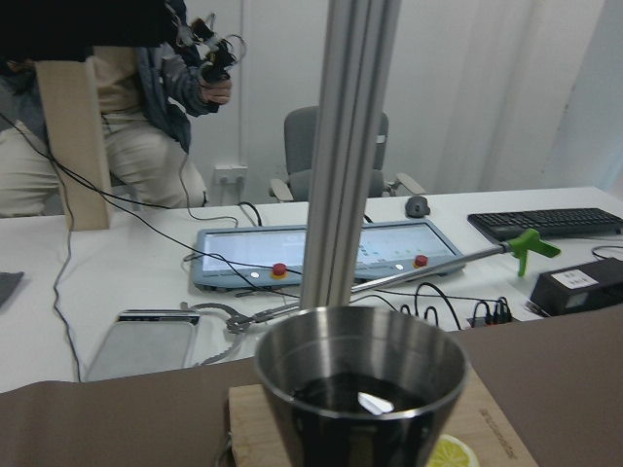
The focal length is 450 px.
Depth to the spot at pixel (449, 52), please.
In this image, the depth of the spot at pixel (449, 52) is roughly 2453 millimeters.
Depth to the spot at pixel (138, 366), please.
In this image, the depth of the spot at pixel (138, 366) is roughly 689 millimeters.
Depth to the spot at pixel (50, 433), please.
In this image, the depth of the spot at pixel (50, 433) is roughly 509 millimeters.
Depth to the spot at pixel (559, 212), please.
In this image, the depth of the spot at pixel (559, 212) is roughly 1283 millimeters.
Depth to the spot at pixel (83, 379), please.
In this image, the depth of the spot at pixel (83, 379) is roughly 660 millimeters.
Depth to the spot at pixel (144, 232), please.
In this image, the depth of the spot at pixel (144, 232) is roughly 1102 millimeters.
